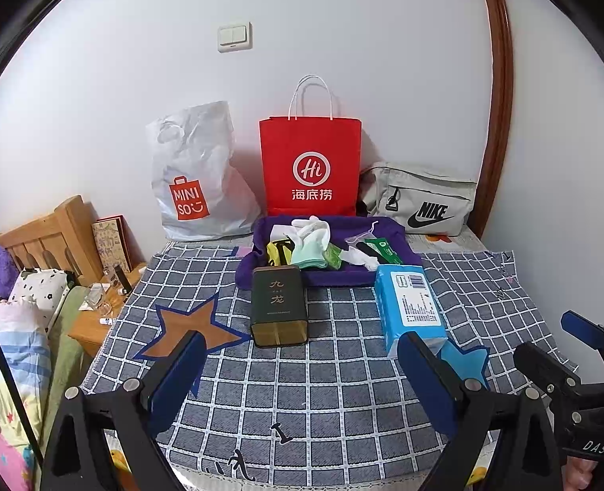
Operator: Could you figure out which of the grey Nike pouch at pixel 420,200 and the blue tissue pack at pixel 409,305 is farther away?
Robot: grey Nike pouch
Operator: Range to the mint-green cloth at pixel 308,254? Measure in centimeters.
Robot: 43.9
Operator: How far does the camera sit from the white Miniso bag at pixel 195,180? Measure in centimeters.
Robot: 46.1
